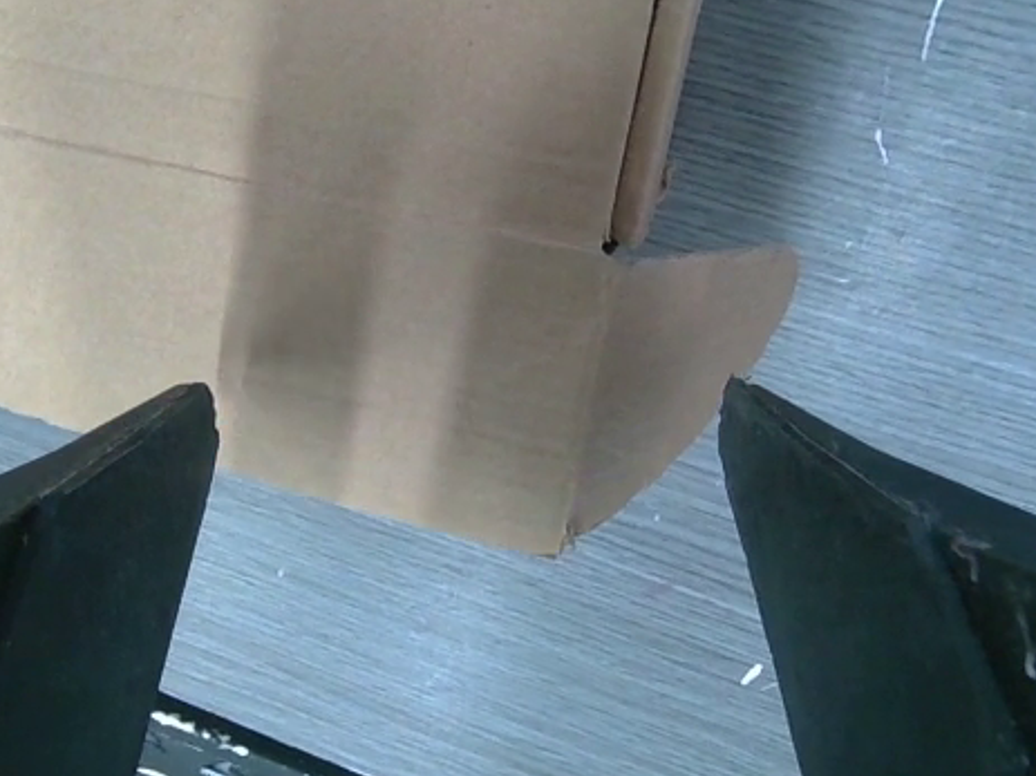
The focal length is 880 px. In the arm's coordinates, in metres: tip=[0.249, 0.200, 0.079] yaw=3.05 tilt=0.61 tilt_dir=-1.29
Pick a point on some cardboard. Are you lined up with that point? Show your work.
Cardboard: at (242, 68)
Where the gripper would land, going straight down: (458, 397)
Offset right in the picture ≈ -0.033 m
Offset up in the picture ≈ 0.054 m
Picture right, in the arm's axes = (cos(yaw), sin(yaw)) = (cos(3.05), sin(3.05)) = (-0.996, 0.091)
Picture up, in the arm's axes = (-sin(yaw), cos(yaw)) = (-0.091, -0.996)
Move = offset right × picture right + offset up × picture up = -0.033 × (-0.996, 0.091) + 0.054 × (-0.091, -0.996) = (0.028, -0.057) m
New position = tip + move = (0.249, 0.200) + (0.028, -0.057) = (0.277, 0.143) m
Distance to move = √(0.028² + (-0.057)²) = 0.064 m
Lined up (within 0.02 m)? 0.064 ≥ 0.02, so no
